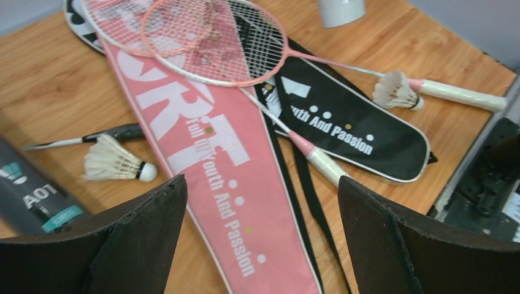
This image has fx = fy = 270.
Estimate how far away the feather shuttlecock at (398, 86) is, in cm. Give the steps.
Real span ≈ 5.6 cm
Endpoints: (397, 106), (400, 71)
Apparent span = √((400 − 397)² + (106 − 71)²) = 35 px
Distance = focal length × real span ÷ apparent span = 270 × 5.6 ÷ 35 = 43.2 cm
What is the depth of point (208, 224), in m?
0.329
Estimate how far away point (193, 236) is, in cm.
35.4
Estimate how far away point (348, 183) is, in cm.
13.3
